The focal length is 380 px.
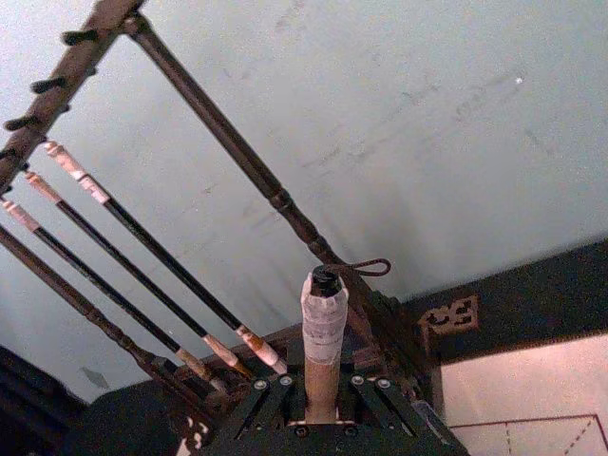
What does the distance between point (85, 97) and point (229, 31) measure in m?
0.175

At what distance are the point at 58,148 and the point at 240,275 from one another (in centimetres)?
26.4

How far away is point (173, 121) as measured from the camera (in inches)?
14.00

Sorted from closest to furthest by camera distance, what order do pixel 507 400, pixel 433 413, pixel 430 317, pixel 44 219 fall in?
pixel 433 413, pixel 507 400, pixel 430 317, pixel 44 219

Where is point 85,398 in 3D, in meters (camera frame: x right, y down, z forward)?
(-0.514, 0.405, 0.882)

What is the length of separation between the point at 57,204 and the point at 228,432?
0.231 m

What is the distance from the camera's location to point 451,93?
276 mm

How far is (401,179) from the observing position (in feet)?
1.077

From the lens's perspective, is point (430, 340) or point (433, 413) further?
point (430, 340)

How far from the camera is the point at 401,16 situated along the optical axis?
255mm

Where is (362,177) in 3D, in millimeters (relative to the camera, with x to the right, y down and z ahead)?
(55, -46, 337)

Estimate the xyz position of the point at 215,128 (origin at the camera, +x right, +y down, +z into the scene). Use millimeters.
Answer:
(-49, -57, 213)

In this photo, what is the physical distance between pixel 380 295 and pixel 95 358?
26.71 inches

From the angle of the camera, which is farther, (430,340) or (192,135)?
(192,135)

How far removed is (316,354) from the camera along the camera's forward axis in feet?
0.442

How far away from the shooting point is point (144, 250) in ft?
1.594

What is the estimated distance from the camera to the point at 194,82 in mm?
206

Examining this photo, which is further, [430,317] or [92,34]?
[430,317]

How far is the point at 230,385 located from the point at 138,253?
22.7 centimetres

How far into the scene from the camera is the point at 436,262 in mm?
371

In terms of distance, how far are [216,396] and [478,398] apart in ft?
0.830

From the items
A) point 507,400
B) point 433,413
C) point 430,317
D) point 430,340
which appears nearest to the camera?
point 433,413

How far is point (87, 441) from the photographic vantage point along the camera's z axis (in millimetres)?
697
